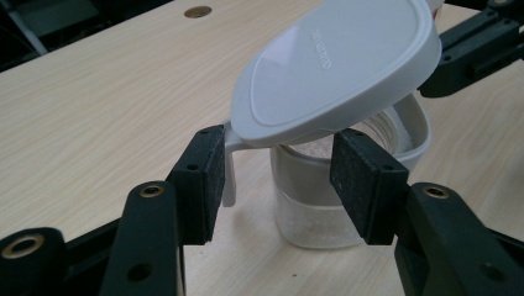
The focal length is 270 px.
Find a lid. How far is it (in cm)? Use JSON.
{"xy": [351, 58], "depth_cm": 10.3}
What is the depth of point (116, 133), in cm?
28.5
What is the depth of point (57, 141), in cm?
28.4
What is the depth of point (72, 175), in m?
0.252
